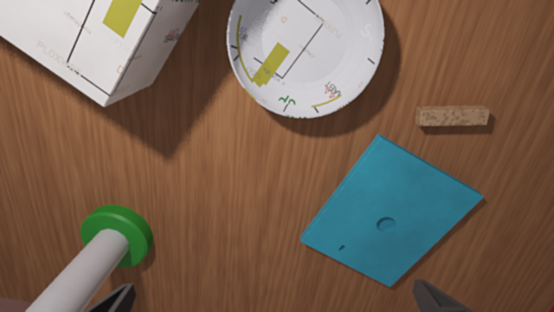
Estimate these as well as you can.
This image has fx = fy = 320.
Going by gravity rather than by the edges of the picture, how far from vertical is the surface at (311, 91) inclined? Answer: About 59 degrees.
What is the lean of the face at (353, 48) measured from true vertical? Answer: About 61 degrees.
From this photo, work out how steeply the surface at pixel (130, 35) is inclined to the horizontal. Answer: About 0 degrees.
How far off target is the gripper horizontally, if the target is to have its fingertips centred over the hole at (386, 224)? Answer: About 17.9cm.
